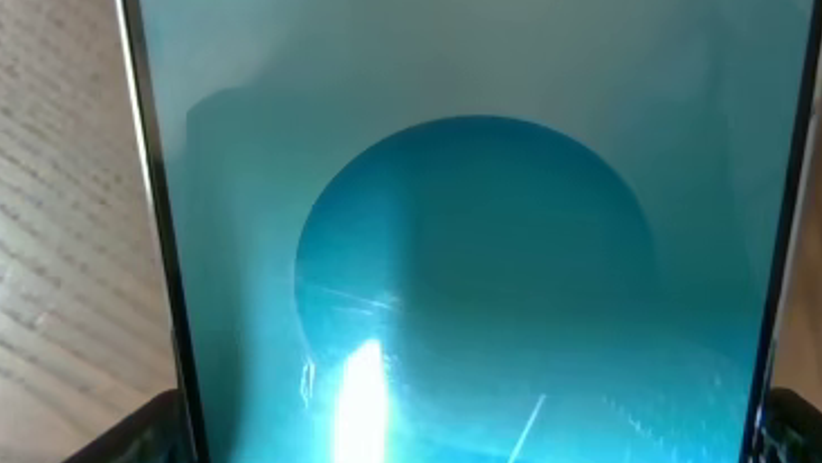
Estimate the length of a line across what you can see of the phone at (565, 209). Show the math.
Actual size ≈ 6.9 cm
Endpoints: (153, 209), (796, 209)
Size in pixels = 796 − 153 = 643 px
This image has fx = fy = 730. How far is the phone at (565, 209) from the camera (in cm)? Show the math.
Distance from the camera = focal length × actual size ÷ size in pixels = 730 × 6.9 ÷ 643 = 7.8 cm
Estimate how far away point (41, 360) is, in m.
0.195
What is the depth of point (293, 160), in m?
0.077
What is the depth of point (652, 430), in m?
0.088
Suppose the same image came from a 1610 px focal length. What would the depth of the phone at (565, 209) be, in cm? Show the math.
Distance from the camera = focal length × actual size ÷ size in pixels = 1610 × 6.9 ÷ 643 = 17.3 cm
